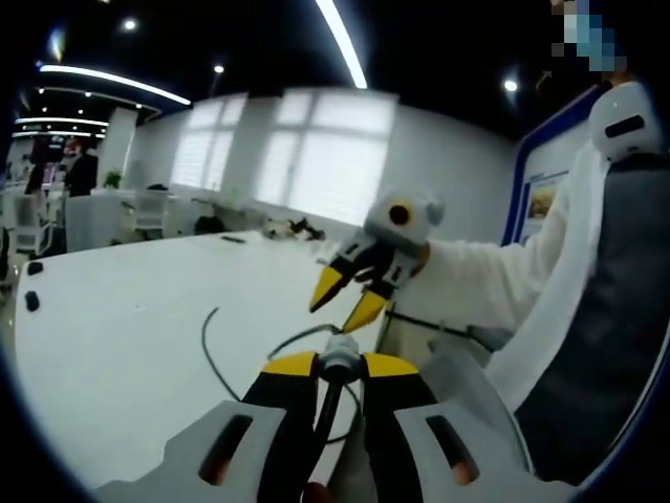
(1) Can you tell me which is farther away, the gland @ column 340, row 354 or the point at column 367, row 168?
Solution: point at column 367, row 168
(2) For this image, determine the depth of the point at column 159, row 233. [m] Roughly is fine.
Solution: 2.3
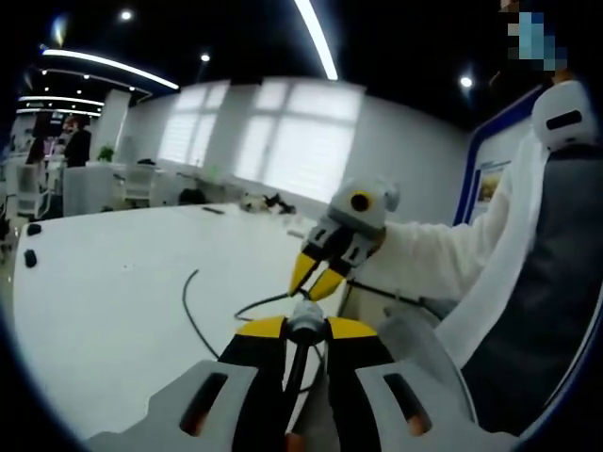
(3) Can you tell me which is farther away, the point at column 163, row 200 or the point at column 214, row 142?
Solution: point at column 214, row 142
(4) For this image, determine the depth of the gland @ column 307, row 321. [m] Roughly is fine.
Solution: 0.1
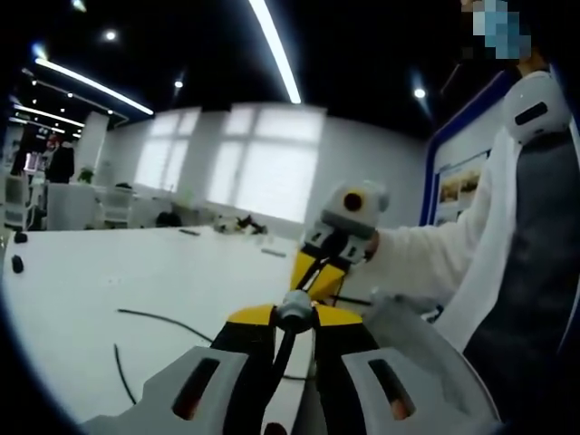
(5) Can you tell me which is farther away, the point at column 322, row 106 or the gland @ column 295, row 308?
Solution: point at column 322, row 106
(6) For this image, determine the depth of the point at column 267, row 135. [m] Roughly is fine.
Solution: 2.6
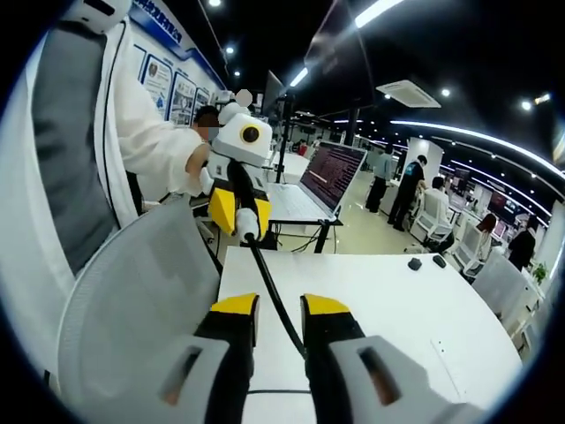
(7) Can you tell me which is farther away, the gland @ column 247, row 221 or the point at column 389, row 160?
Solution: point at column 389, row 160
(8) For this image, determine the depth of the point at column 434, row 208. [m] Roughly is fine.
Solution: 2.0
